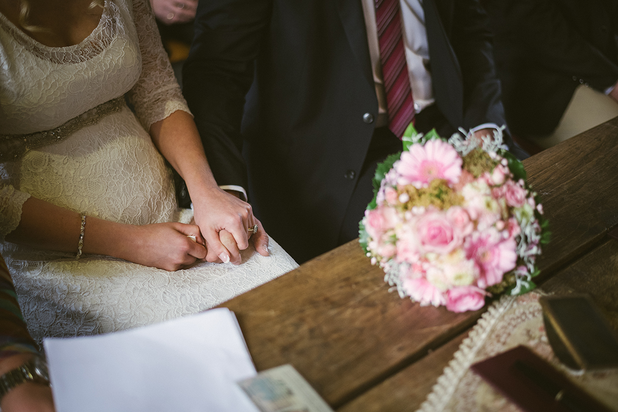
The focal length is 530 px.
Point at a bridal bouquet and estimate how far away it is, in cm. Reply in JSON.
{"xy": [454, 220], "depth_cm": 54.2}
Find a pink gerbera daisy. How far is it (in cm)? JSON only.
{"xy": [429, 163], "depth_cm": 57.6}
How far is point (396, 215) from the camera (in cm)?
57.6
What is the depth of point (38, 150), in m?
0.788
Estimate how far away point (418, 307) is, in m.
0.613
